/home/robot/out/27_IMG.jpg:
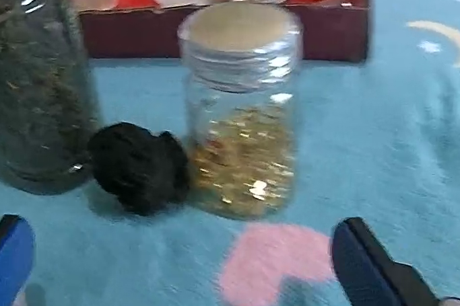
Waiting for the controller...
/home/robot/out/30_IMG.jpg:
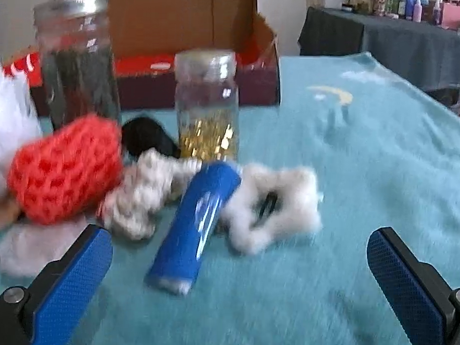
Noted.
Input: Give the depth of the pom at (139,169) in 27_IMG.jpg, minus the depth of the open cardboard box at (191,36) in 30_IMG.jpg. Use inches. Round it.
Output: -15 inches
